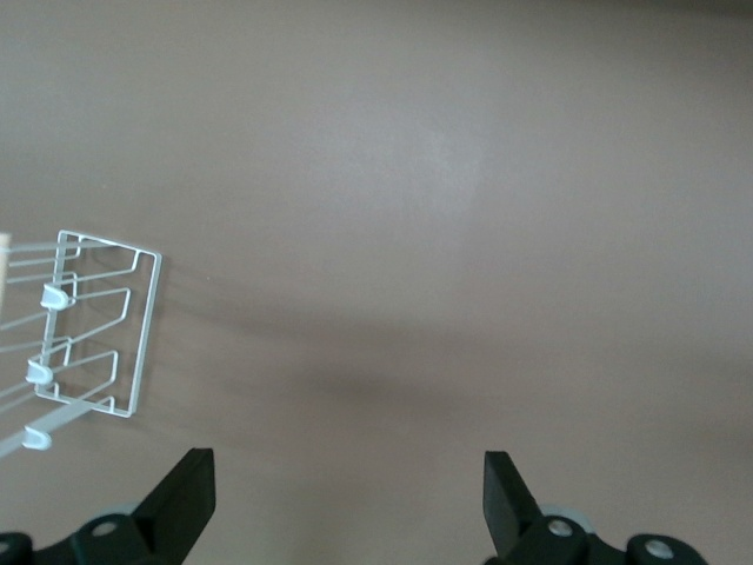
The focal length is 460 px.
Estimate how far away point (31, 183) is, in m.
0.585
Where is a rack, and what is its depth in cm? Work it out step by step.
Location: (92, 312)
Endpoints: (81, 233), (81, 416)
Apparent size = 416 - 233 = 183 px
True size ≈ 23.4 cm
Distance from the camera = focal length * true size / apparent size = 460 * 23.4 / 183 = 58.8 cm
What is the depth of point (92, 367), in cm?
61.4
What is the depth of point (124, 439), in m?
0.627
